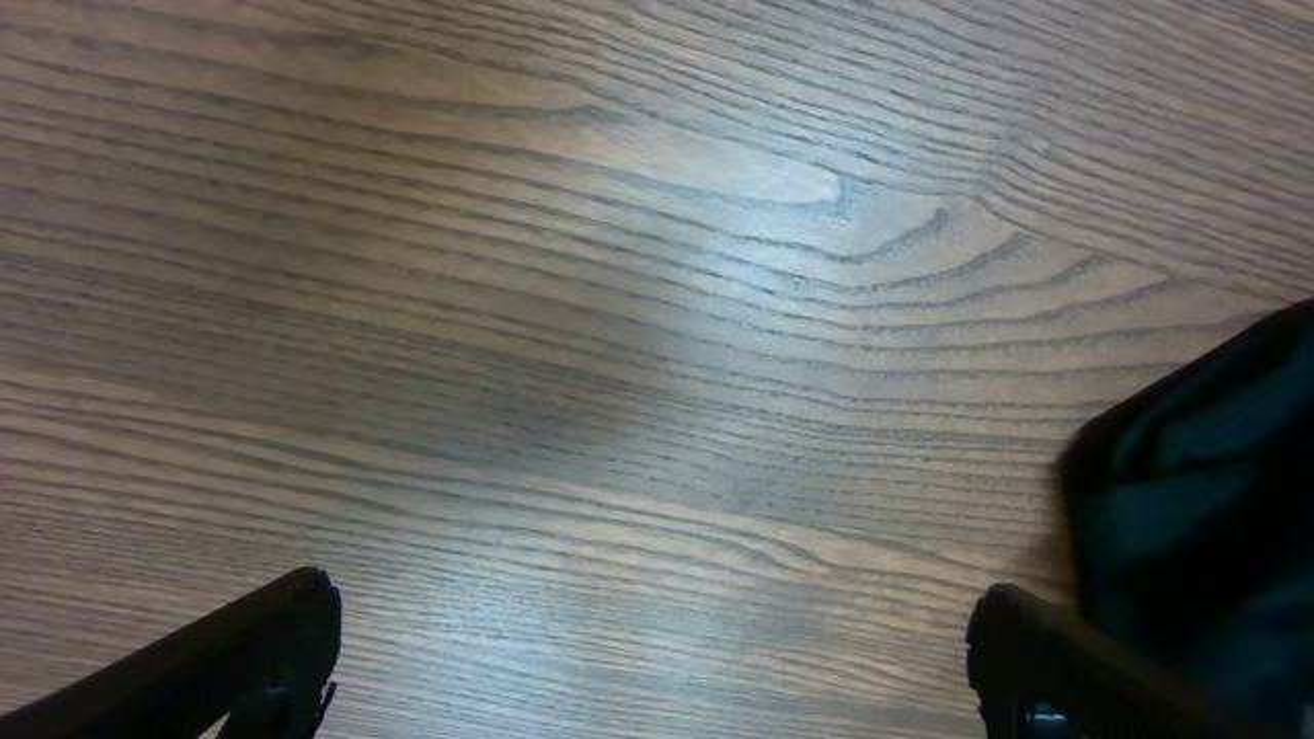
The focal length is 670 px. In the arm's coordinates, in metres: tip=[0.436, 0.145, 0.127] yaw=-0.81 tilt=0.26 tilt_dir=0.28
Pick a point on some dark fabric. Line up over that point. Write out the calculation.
Dark fabric: at (1187, 464)
Spot straight below the gripper: (608, 382)
Gap right in the image ~ 0.214 m
Gap up in the image ~ -0.033 m
Image right, in the arm's axes = (cos(yaw), sin(yaw)) = (cos(-0.81), sin(-0.81)) = (0.689, -0.724)
Image up, in the arm's axes = (-sin(yaw), cos(yaw)) = (0.724, 0.689)
Move = gap right * image right + gap up * image up = 0.214 * (0.689, -0.724) + (-0.033) * (0.724, 0.689) = (0.124, -0.178) m
New position = tip + move = (0.436, 0.145) + (0.124, -0.178) = (0.560, -0.033) m
Distance to move = sqrt(0.124**2 + (-0.178)**2) = 0.217 m
Lined up before moving (within 0.02 m)? 0.217 >= 0.02, so no
